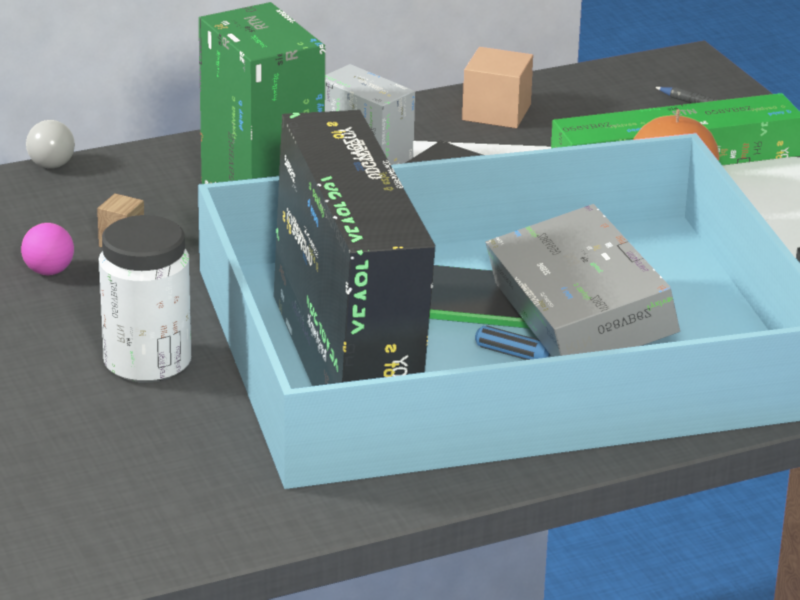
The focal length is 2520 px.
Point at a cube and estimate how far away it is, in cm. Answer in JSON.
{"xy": [497, 87], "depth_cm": 214.7}
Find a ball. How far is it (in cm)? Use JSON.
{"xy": [50, 144], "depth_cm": 205.4}
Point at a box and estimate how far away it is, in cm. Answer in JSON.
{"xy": [253, 88], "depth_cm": 190.4}
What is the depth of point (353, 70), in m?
2.06
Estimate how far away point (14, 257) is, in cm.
195.2
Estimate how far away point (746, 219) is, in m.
1.89
